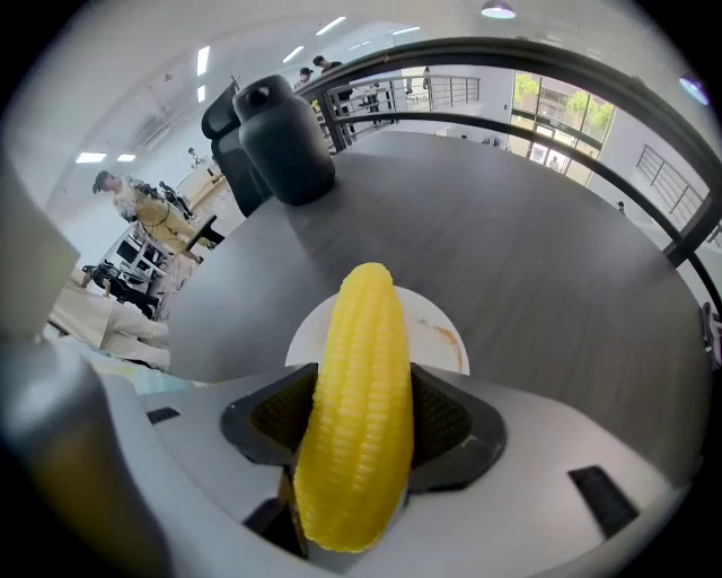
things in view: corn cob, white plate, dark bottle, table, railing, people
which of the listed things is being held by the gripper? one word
corn
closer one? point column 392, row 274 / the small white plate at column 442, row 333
The small white plate at column 442, row 333.
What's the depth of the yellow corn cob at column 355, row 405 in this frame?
~2.6 inches.
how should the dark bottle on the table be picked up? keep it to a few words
grip around its sides, keep upright
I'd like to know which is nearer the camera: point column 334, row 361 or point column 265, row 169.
Point column 334, row 361.
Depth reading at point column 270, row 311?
~8.3 inches.
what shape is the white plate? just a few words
round and flat
